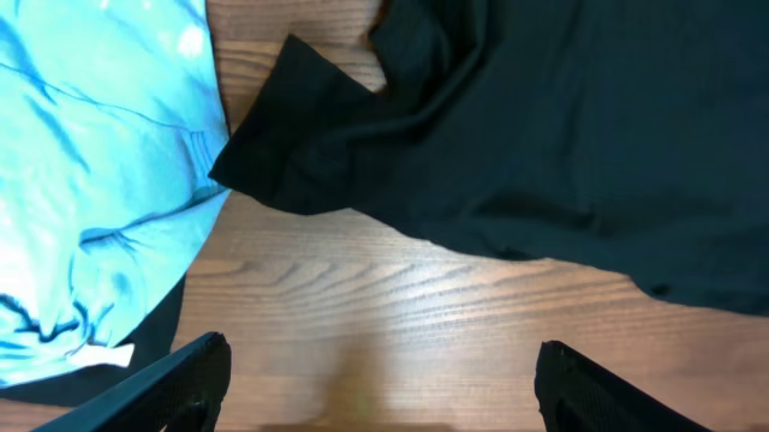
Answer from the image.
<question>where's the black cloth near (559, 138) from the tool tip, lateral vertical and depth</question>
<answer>123 millimetres to the right, 1 millimetre up and 201 millimetres forward</answer>
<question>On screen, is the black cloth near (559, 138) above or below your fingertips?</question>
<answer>above</answer>
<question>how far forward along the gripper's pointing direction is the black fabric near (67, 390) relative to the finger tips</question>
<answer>169 millimetres</answer>
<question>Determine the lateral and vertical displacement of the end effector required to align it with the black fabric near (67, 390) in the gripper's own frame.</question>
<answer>282 millimetres to the left and 218 millimetres down</answer>
